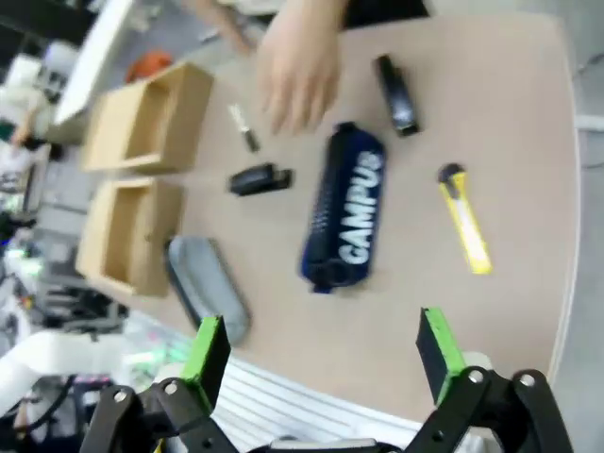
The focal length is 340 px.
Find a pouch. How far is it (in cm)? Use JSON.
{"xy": [344, 213], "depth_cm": 42.9}
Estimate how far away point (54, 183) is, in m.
3.810
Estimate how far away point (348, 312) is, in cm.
46.7
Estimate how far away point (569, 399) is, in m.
0.792
